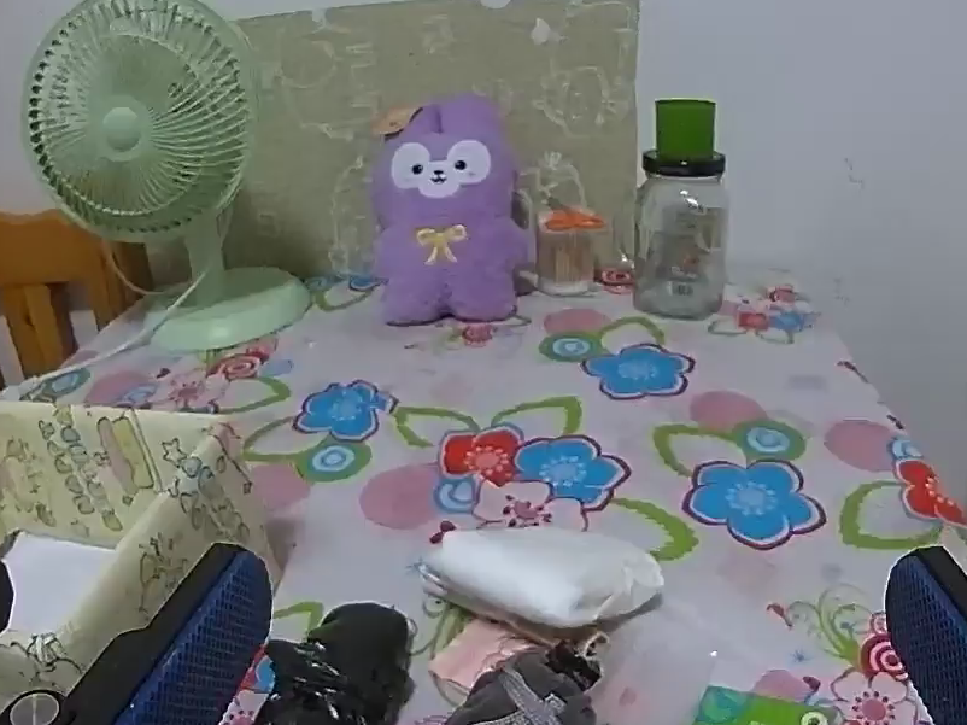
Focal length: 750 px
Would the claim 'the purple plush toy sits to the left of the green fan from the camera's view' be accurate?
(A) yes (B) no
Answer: B
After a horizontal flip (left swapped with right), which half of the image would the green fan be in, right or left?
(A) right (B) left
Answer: A
